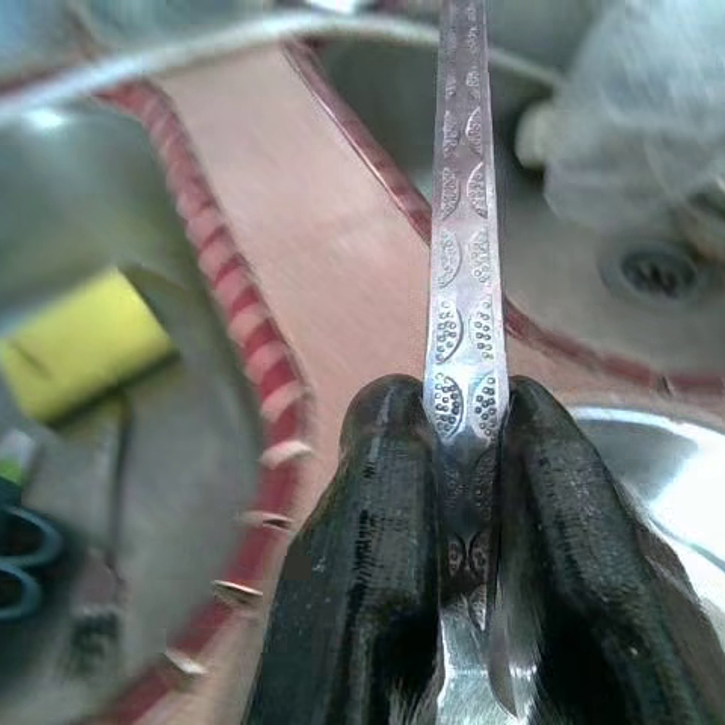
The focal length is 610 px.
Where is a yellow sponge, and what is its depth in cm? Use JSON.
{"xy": [100, 336], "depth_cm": 37.6}
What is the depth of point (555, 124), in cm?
41.7
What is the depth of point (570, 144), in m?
0.405
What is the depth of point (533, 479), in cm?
6.7
